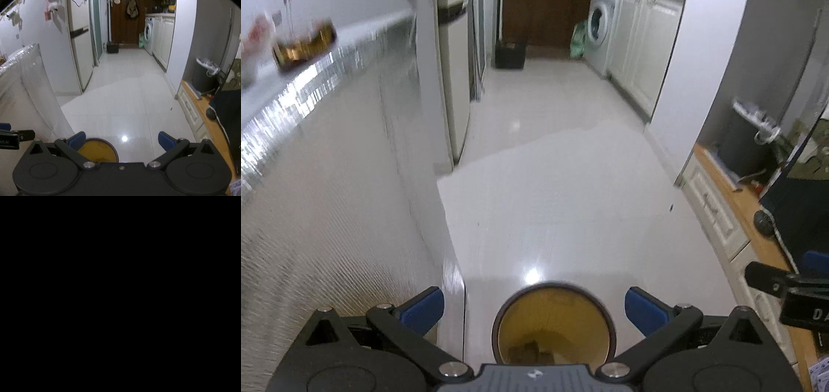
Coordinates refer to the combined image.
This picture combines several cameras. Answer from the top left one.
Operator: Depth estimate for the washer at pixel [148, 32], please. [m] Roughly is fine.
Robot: 1.9
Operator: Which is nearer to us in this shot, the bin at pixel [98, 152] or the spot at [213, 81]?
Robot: bin at pixel [98, 152]
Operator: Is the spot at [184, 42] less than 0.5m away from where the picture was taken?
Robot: no
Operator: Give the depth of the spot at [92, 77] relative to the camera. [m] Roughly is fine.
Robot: 1.5
